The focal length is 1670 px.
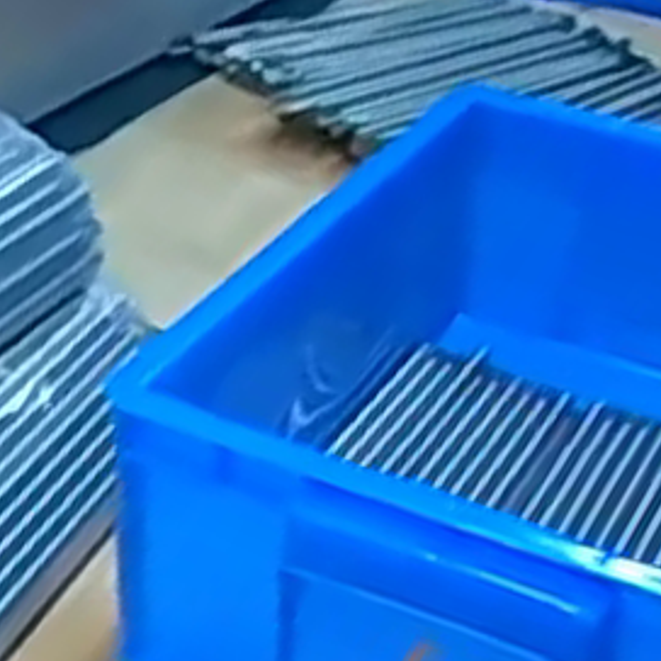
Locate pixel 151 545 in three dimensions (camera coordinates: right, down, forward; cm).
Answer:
(-6.4, 7.7, 60.1)

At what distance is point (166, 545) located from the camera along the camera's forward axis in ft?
1.96

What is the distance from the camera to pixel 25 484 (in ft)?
2.08

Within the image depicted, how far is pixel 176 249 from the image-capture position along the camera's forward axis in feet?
2.96

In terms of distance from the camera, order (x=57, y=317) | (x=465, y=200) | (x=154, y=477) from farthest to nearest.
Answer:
1. (x=465, y=200)
2. (x=57, y=317)
3. (x=154, y=477)

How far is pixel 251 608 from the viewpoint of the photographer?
586 millimetres

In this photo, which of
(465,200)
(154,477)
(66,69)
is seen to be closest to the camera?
(154,477)

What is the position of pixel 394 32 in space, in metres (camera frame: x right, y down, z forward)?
(0.046, -0.213, 1.197)

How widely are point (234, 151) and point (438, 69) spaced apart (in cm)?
18.9

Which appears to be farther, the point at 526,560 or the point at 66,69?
the point at 66,69

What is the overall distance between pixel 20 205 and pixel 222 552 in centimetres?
19.3

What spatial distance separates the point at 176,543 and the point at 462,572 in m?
0.12

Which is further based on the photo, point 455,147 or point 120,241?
point 120,241

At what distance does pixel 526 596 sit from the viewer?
1.698 ft

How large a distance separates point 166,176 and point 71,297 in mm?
212

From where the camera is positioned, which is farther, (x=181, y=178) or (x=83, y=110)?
(x=83, y=110)

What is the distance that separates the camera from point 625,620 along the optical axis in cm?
51.2

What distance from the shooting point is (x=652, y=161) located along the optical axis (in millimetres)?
784

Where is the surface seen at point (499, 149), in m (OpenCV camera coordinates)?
(0.075, -0.081, 0.757)

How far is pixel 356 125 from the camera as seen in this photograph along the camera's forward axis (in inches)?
39.77

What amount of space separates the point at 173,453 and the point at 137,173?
34.1 centimetres

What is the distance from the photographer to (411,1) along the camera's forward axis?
126.1 cm

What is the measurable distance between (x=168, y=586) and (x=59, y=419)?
0.308 feet
